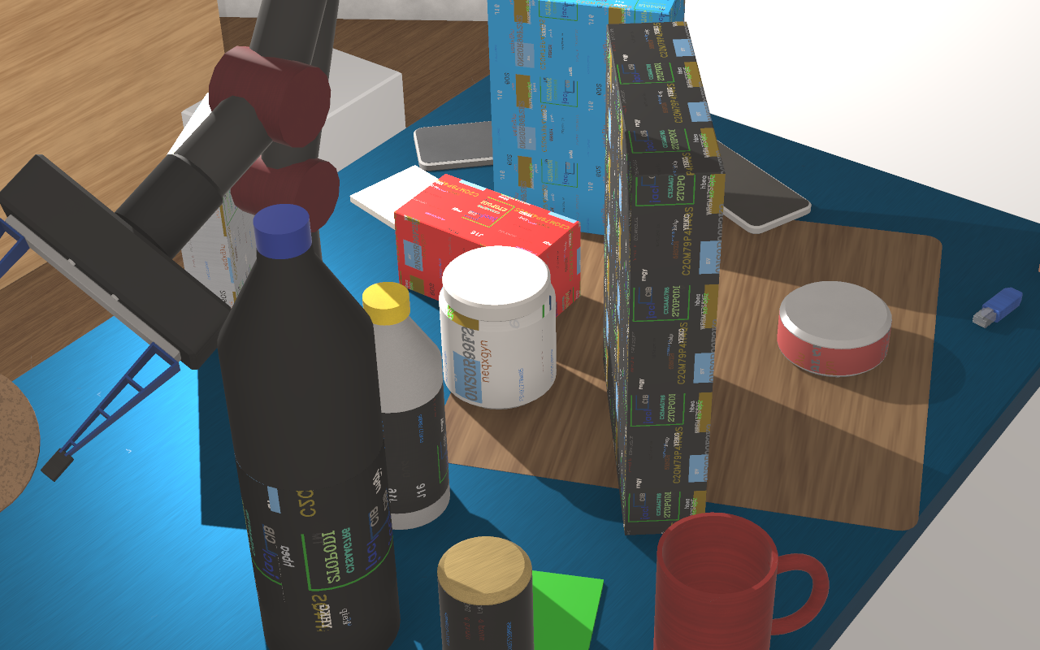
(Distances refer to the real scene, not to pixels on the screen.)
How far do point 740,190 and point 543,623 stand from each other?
53.4 cm

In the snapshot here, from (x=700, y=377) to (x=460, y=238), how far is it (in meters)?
0.312

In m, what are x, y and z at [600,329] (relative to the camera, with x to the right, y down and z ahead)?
(0.064, 0.004, 1.335)

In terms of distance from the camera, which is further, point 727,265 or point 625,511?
point 727,265

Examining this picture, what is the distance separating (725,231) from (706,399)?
0.390 meters

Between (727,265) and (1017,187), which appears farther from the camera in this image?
(1017,187)

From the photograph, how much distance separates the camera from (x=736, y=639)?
99.6cm

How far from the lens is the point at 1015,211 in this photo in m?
1.662

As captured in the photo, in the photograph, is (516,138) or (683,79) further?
(516,138)

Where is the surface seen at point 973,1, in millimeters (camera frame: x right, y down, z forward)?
(423, -302, 1576)

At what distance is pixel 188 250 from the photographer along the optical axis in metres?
1.285

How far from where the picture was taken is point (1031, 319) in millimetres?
1334

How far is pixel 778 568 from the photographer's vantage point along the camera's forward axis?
1.012 m

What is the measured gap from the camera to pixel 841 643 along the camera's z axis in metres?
2.138

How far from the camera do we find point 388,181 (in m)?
1.508

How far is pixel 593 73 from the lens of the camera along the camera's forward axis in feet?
4.434

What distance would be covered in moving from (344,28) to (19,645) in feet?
9.126
